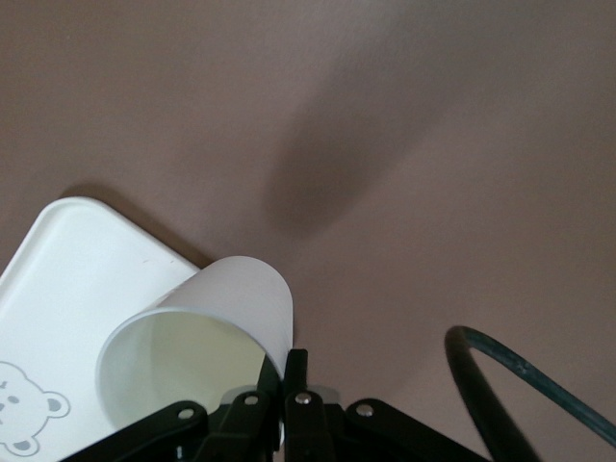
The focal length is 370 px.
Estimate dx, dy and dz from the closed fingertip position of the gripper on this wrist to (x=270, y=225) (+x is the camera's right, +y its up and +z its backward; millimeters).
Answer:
(-19, 65, -120)

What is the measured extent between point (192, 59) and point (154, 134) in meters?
0.057

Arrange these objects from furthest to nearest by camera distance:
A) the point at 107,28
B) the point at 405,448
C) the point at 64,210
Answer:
the point at 64,210 > the point at 107,28 > the point at 405,448

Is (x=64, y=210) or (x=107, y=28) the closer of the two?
(x=107, y=28)

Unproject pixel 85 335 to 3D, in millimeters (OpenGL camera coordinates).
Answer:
(-190, -87, -312)

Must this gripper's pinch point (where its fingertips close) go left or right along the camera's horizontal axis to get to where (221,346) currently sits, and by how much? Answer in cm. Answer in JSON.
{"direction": "left", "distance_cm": 3.5}

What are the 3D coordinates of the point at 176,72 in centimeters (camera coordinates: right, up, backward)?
(-8.9, 10.6, -24.6)

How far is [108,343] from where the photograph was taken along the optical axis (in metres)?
0.126

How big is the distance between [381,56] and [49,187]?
25.4cm

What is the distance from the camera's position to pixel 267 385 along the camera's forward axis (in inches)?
5.09

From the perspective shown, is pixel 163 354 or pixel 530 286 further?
pixel 530 286

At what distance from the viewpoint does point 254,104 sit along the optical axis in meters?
0.254

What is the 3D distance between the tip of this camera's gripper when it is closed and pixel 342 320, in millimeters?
156

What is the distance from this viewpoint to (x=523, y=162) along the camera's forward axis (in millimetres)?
271

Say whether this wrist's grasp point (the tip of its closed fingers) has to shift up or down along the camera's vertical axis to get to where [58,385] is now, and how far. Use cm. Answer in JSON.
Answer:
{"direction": "down", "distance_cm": 7.8}

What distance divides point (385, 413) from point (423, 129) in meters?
0.207

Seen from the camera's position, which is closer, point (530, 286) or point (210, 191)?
point (210, 191)

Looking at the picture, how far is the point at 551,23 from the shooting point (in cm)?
24.1

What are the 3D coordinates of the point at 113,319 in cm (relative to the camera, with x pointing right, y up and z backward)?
(-16.4, -7.2, -30.7)

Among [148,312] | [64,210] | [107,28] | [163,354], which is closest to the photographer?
[148,312]

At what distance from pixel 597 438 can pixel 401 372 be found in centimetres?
21.7

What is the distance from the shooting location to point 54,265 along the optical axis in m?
0.288

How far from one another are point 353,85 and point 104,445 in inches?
9.24

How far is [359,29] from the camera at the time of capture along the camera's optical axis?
0.786 ft

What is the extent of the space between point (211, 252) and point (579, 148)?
11.23 inches

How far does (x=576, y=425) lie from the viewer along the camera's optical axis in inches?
14.13

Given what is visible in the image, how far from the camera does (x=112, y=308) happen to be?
0.303 m
